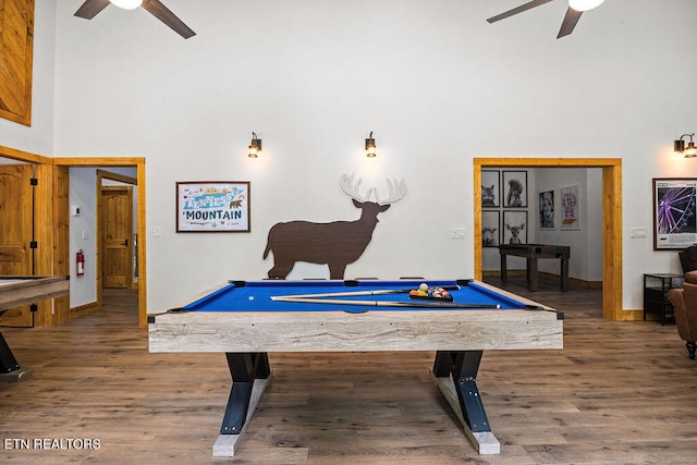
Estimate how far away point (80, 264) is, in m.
5.410
